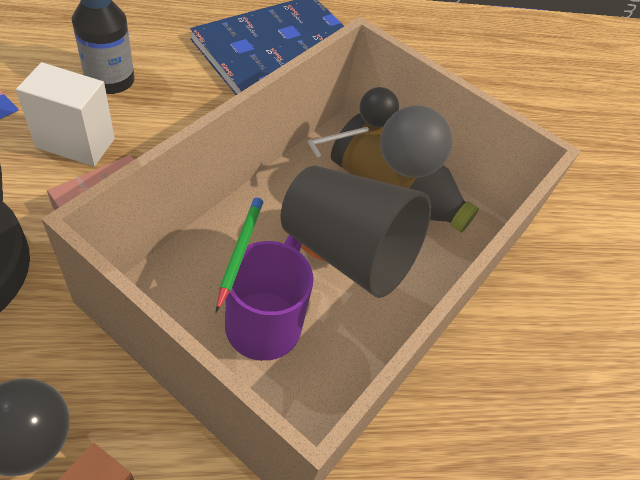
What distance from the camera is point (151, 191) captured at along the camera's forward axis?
1.646ft

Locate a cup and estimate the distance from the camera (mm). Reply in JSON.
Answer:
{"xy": [358, 225], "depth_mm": 432}

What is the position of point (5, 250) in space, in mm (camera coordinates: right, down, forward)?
(-265, 9, 508)

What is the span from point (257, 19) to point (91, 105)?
11.32 inches

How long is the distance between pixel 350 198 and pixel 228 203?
0.661ft

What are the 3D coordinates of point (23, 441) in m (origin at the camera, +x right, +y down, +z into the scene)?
(-0.197, 0.134, 0.401)

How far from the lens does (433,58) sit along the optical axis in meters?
0.802

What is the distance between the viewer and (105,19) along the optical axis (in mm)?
615

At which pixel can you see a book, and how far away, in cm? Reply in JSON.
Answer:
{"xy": [262, 40], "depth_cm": 74.8}

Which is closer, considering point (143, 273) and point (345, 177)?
point (345, 177)

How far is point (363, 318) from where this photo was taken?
55.4 cm

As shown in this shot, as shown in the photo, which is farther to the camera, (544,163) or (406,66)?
(406,66)

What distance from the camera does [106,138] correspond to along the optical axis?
2.043ft

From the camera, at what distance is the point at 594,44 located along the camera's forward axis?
0.875 metres

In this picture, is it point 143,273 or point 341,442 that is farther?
point 143,273

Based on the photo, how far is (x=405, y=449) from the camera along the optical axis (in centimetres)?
49.2

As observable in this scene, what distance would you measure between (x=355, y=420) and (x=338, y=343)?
16.1 centimetres

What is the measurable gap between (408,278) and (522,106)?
12.84 inches

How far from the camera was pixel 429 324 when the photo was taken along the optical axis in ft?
1.392
